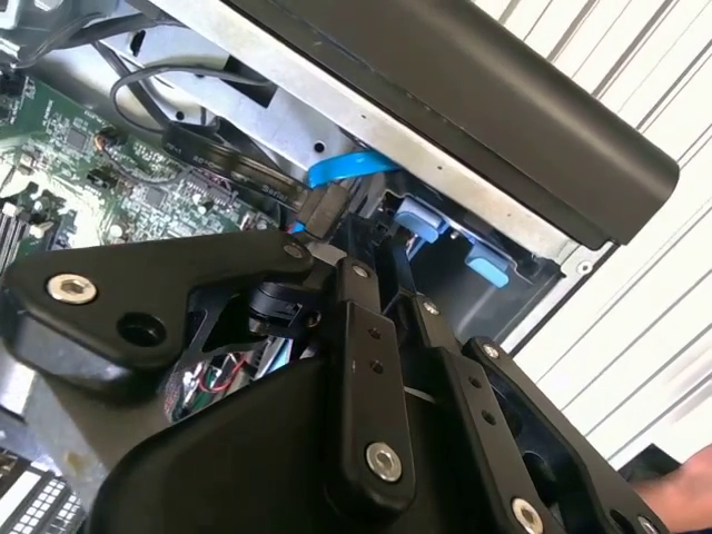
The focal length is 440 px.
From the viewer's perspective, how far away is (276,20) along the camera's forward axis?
124 mm

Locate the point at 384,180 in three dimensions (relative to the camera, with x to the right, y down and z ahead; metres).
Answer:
(0.011, -0.030, 0.157)

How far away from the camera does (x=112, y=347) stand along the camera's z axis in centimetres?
6.3

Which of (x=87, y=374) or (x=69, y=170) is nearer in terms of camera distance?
(x=87, y=374)

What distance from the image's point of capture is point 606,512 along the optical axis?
0.076 m

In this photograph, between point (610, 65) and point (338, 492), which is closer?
point (338, 492)

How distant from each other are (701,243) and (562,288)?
9.41 inches

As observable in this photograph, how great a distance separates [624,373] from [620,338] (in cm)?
3.7

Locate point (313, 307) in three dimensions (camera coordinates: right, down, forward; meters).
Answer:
(-0.011, 0.011, 0.113)

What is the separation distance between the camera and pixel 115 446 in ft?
0.200

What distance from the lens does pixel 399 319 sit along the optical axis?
0.406 feet

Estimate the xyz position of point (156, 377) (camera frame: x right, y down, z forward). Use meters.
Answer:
(-0.030, 0.017, 0.066)

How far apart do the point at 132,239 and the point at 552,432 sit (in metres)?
0.313

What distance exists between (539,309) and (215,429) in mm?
128

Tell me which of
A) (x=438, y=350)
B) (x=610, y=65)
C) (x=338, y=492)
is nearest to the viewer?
(x=338, y=492)

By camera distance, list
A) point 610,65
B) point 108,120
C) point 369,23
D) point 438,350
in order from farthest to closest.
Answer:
point 108,120
point 610,65
point 369,23
point 438,350

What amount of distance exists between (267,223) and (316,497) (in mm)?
265

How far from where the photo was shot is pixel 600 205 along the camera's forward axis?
139mm

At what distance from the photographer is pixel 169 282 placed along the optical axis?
3.17 inches

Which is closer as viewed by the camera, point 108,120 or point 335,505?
point 335,505

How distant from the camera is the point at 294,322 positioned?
11.2cm

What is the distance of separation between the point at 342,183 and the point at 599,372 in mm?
324

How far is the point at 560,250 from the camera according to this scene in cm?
14.8
